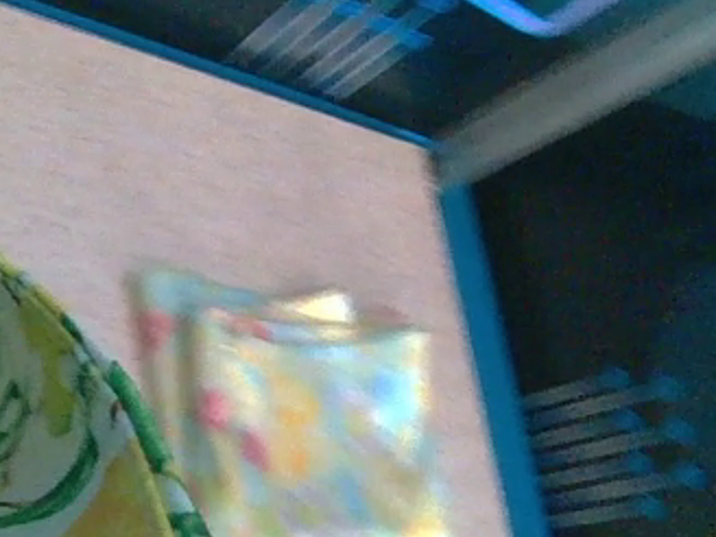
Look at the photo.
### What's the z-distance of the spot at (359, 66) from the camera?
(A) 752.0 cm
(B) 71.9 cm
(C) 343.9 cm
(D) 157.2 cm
(B) 71.9 cm

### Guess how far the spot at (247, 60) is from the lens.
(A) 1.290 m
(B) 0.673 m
(B) 0.673 m

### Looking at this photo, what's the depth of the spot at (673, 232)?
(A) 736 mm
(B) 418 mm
(A) 736 mm

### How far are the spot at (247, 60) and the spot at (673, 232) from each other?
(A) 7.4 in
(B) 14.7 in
(B) 14.7 in

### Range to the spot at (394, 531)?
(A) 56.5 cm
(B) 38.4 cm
(A) 56.5 cm

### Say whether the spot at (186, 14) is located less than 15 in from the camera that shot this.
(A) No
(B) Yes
(A) No

